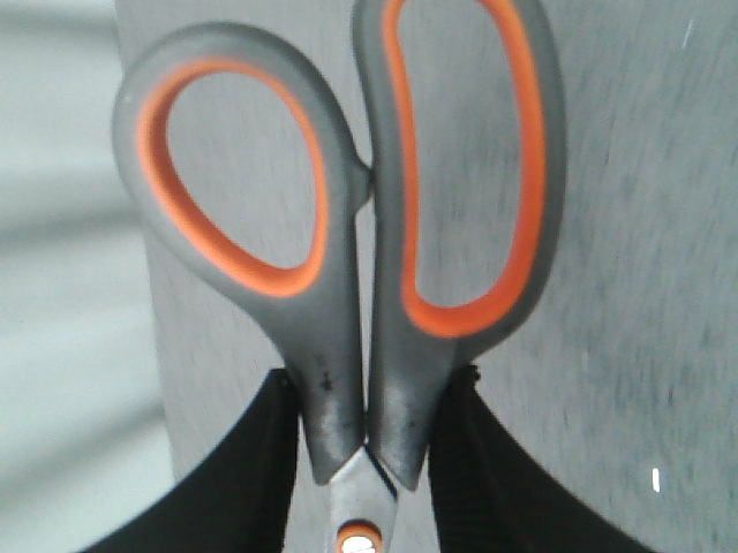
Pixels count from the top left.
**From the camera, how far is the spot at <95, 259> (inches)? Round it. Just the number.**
17

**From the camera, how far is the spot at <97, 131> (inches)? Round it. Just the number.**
17

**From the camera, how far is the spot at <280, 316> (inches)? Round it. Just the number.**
4

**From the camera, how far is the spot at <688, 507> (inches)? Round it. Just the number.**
11

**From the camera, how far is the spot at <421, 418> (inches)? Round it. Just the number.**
4

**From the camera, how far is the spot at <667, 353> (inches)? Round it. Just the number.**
11

